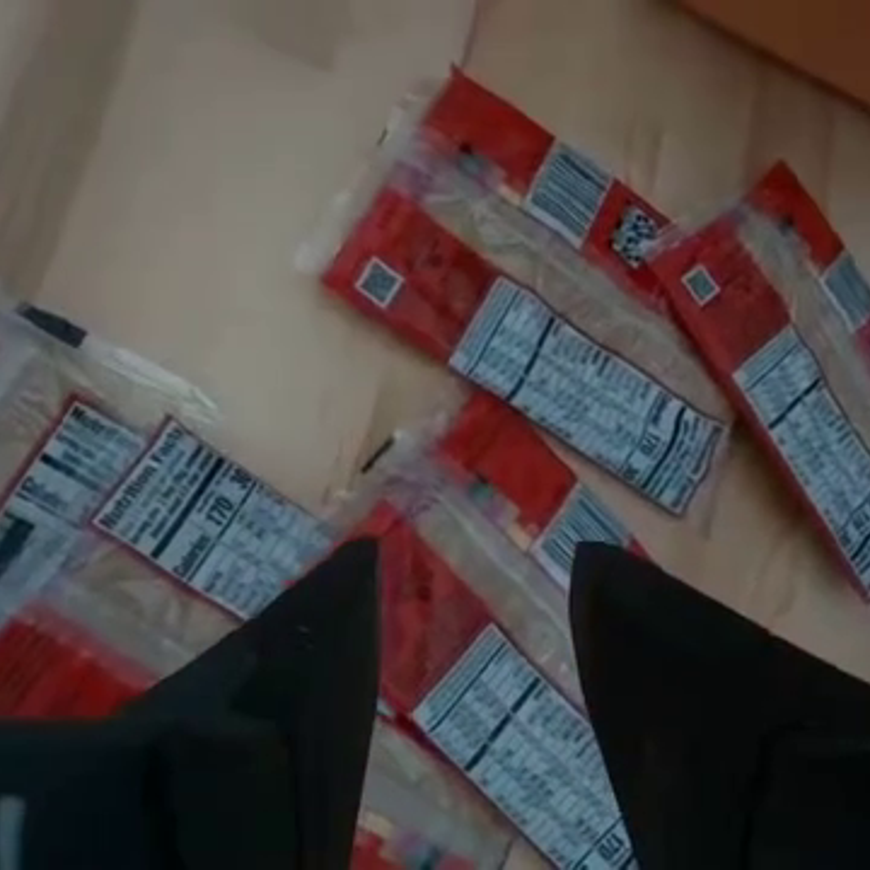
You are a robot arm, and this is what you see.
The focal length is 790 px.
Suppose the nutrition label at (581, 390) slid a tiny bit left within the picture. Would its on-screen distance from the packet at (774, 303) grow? yes
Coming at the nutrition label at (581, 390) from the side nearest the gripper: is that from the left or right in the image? left
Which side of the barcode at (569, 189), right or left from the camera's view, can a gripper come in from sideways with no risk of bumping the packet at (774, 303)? left
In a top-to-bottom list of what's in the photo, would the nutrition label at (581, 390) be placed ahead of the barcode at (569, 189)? no
